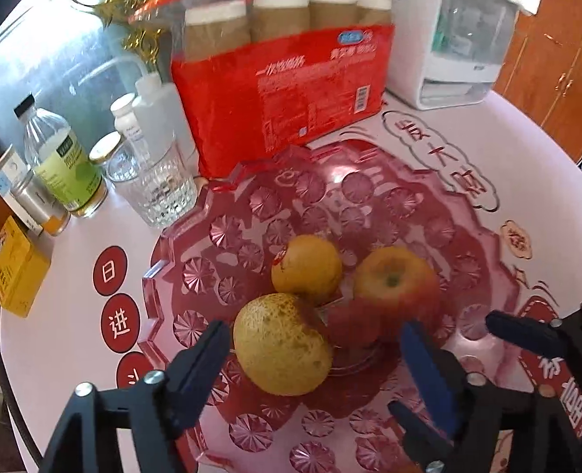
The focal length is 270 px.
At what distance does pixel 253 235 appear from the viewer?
228mm

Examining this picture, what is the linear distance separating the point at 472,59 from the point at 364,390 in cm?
47.2

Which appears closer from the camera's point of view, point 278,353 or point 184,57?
point 278,353

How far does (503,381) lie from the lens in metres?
0.114

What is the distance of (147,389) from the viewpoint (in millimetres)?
65

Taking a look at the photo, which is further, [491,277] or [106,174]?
[106,174]

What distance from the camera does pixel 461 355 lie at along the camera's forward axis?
15.2cm

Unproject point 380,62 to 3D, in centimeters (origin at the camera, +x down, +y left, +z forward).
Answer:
(-22.3, -10.6, 27.5)

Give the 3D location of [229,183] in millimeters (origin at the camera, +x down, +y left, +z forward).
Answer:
(-44, 50, 213)

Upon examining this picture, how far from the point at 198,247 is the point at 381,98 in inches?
12.85

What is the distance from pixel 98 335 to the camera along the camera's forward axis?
8.37 inches

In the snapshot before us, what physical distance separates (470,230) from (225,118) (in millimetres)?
236

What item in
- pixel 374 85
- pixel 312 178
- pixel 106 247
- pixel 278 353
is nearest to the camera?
pixel 278 353

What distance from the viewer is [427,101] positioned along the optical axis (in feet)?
1.195

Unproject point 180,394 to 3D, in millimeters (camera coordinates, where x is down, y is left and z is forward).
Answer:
(47, 35, 67)

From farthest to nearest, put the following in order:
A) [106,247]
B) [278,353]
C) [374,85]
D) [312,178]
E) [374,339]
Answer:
[374,85] > [106,247] > [312,178] > [374,339] > [278,353]

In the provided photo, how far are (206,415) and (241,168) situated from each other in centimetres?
18.3

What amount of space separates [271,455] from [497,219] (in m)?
0.334

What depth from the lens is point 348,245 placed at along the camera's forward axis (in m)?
0.243

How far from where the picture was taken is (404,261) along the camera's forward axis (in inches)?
6.55

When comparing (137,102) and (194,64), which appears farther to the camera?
(137,102)

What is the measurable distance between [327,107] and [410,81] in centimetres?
16.2

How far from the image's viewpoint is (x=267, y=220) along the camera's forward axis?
0.232 metres
